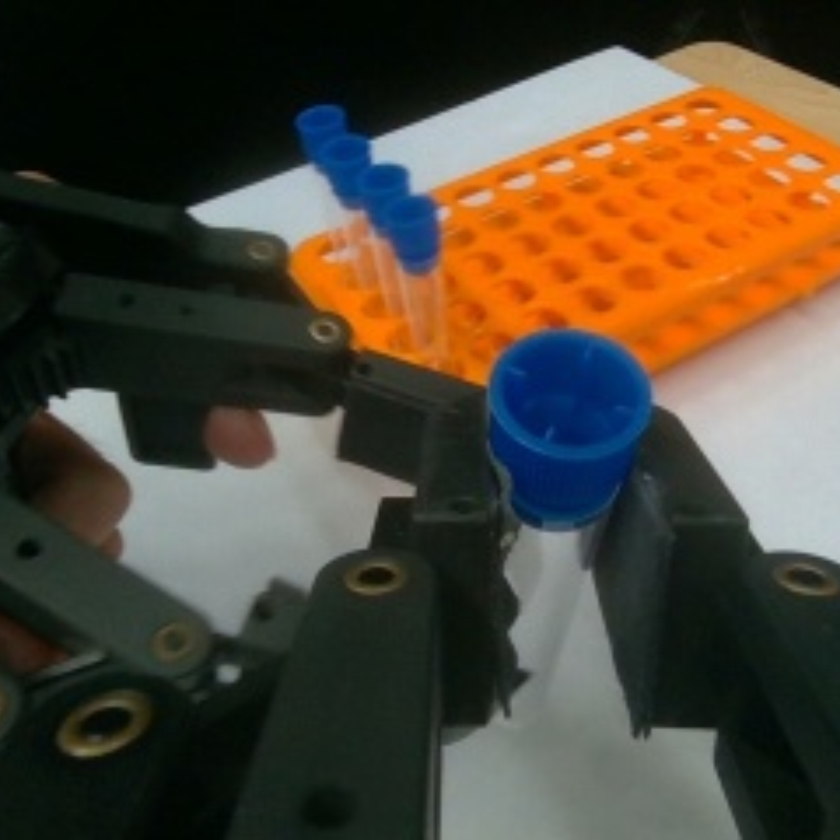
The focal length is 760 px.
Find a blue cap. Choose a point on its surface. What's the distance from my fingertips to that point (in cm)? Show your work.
Where the fingertips would meet: pixel (531, 463), depth: about 11.2 cm
Blue cap: pixel (565, 421), depth: about 9.5 cm
Forward = object depth - fingertip depth = 9.5 - 11.2 = -1.7 cm
Right of the fingertips: about 0.3 cm
Down from the fingertips: about -0.6 cm
Total distance = sqrt(forward^2 + right^2 + down^2) = sqrt((-1.7)^2 + 0.3^2 + (-0.6)^2) = 1.8 cm
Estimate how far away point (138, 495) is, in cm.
30.7
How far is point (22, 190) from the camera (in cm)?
14.8
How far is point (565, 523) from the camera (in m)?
0.090
